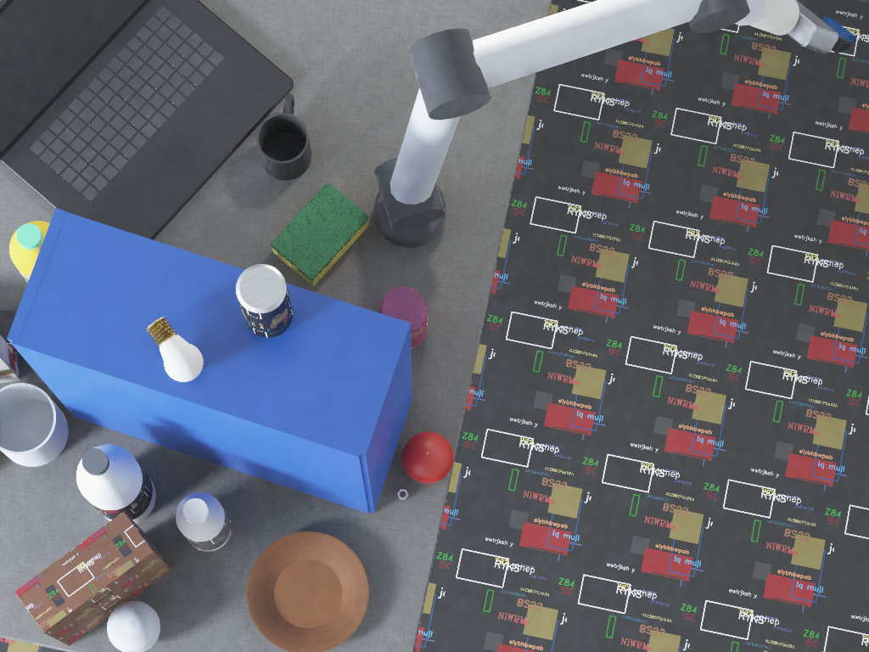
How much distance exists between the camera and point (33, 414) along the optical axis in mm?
3055

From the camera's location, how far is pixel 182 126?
312.8 centimetres

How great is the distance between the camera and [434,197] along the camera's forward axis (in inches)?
117.42

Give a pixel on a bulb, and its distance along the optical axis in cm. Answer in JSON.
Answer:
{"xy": [176, 351], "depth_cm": 254.9}

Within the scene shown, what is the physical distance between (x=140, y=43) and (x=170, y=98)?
0.086 metres

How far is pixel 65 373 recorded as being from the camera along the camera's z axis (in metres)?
2.688

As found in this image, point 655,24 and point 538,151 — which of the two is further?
point 538,151

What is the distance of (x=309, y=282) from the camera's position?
10.124 ft

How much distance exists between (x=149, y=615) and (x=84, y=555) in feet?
0.580

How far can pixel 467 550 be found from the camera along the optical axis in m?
3.803

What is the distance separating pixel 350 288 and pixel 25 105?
48.9 centimetres

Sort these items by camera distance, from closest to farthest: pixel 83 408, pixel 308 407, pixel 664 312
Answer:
pixel 308 407 → pixel 83 408 → pixel 664 312

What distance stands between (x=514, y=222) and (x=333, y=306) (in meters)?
1.346

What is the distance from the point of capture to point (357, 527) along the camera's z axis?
3031 mm

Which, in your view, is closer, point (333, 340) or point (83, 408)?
point (333, 340)

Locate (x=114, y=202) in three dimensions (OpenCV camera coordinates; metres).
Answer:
(-0.421, -0.163, 3.106)

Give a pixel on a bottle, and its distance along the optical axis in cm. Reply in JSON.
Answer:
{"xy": [115, 483], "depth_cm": 281.6}

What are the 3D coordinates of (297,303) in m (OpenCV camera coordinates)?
(-0.151, -0.025, 2.602)

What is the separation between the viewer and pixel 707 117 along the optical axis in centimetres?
395.6
